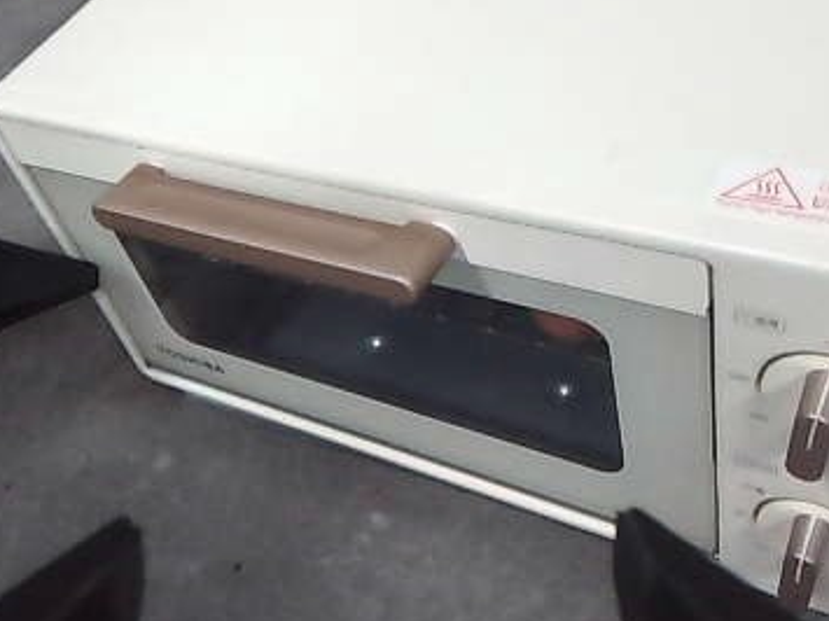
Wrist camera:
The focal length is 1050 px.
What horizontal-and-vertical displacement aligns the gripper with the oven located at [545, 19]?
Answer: 5.9 centimetres right and 2.9 centimetres up
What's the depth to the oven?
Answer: 36.9 centimetres
